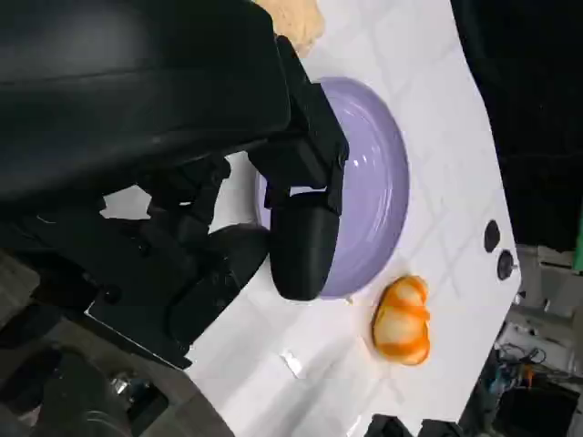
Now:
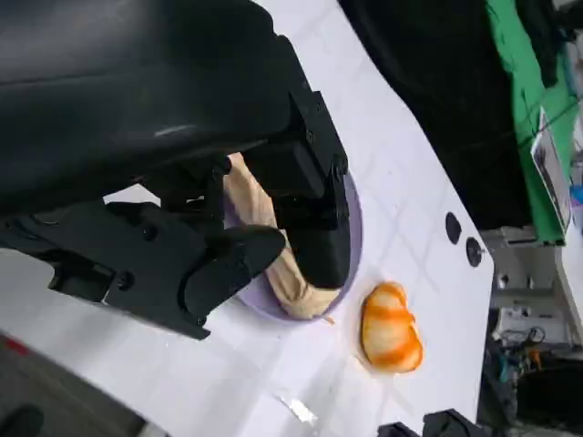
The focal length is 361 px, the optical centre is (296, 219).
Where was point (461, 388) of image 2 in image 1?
[454, 393]
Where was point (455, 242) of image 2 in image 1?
[489, 251]
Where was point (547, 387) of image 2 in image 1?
[532, 407]
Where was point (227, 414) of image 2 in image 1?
[235, 364]
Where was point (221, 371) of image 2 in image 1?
[239, 325]
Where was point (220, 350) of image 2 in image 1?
[242, 306]
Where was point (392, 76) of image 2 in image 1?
[473, 61]
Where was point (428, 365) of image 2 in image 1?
[431, 364]
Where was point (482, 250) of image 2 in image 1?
[514, 266]
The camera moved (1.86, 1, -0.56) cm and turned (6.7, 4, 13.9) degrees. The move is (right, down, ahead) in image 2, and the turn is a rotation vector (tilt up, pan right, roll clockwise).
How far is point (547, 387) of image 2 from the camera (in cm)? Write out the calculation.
In image 1: (532, 407)
Lens distortion: small
Corrected for the turn = (532, 407) rotated by (-6.7, -4, -13.9) degrees = (553, 391)
Disparity in x = 553 - 547 = 6 px, too small to triangulate
Estimated depth ≈ 130.5 cm
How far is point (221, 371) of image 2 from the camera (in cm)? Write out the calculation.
In image 1: (239, 325)
Lens distortion: small
Corrected for the turn = (239, 325) rotated by (-6.7, -4, -13.9) degrees = (244, 388)
Disparity in x = 244 - 221 = 23 px
Pixels from centre = 244 - 296 = -52 px
Depth = (focal length · move right - pixels from centre · move ahead) / disparity = (361 · 1.86 - (-52) · (-0.56)) / 23 = (671.46 - 29.12) / 23 = 642.34 / 23 = 27.9 cm
